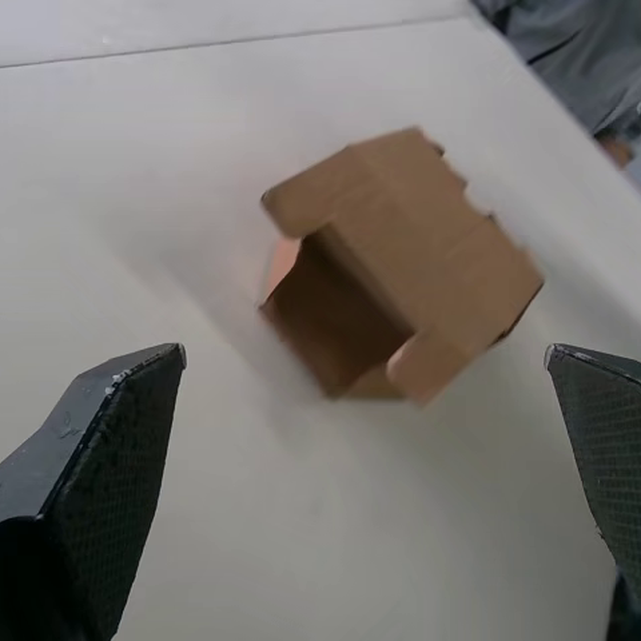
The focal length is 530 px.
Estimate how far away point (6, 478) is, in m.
0.059
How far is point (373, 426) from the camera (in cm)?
22.2
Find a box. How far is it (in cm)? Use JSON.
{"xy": [394, 283], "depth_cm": 20.2}
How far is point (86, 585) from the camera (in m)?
0.061
